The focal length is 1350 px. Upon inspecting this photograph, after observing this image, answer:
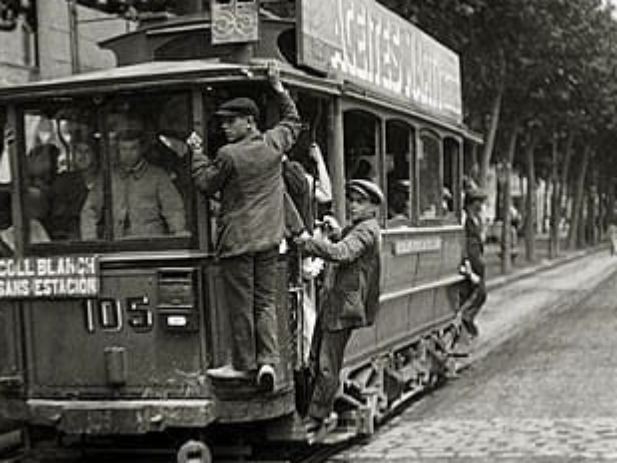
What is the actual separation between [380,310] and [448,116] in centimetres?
501

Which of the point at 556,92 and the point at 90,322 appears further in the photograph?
the point at 556,92

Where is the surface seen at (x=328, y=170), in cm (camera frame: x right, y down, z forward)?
(15, -47, 1052)

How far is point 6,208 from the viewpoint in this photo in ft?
31.4

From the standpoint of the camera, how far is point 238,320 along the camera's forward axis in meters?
8.96

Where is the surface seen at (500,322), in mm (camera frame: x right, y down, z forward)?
(3193, 1527, 23583)

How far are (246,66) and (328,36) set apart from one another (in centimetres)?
191

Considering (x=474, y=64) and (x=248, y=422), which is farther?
(x=474, y=64)

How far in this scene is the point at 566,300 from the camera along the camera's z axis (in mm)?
29207

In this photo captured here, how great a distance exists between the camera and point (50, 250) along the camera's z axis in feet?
30.5

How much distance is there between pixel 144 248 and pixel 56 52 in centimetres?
242

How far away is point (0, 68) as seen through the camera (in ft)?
135

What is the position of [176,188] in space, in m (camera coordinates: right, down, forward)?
(-0.89, -0.29, 9.11)

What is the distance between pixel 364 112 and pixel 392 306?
1.97 meters

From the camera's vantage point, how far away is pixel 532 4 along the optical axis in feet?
94.6

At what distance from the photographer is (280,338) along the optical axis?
9181mm

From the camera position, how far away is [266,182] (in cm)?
881

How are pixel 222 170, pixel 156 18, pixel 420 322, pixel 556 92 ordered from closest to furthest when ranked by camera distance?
pixel 222 170 < pixel 156 18 < pixel 420 322 < pixel 556 92

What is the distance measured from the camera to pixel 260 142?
8.77 metres

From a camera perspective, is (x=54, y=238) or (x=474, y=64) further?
(x=474, y=64)

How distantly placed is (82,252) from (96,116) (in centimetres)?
94

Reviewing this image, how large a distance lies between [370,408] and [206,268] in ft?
9.15

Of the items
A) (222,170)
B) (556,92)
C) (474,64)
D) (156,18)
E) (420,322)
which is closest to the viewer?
(222,170)
